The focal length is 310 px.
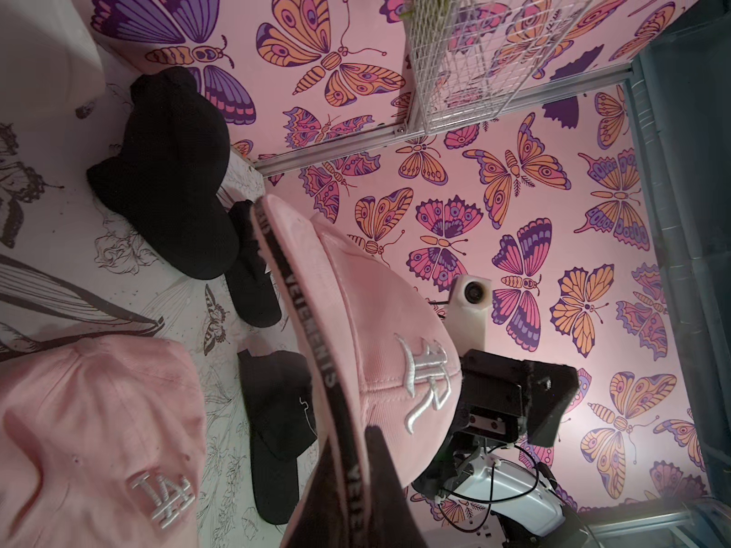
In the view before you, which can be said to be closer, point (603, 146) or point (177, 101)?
point (177, 101)

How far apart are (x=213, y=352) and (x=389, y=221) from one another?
1.720ft

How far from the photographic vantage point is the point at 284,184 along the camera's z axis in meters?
0.80

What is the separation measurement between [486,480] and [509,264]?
1.721 feet

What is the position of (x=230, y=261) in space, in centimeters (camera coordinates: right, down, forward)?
(-18.7, -1.6, 41.8)

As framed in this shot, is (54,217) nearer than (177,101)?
Yes

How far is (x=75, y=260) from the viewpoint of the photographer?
23.6 cm

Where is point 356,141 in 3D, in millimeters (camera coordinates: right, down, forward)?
(-25, -309, 760)

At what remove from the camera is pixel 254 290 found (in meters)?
0.51

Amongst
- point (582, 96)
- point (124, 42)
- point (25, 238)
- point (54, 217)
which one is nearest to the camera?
point (25, 238)

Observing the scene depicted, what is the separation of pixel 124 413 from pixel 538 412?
0.31 meters

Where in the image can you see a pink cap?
(374, 303)

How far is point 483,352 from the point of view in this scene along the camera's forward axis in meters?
0.30

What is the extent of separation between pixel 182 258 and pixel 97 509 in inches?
9.22

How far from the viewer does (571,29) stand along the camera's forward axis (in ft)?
1.84

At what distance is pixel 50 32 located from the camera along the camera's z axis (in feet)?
0.40

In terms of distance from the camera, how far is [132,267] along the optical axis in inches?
11.44

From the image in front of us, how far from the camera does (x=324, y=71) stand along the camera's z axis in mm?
511
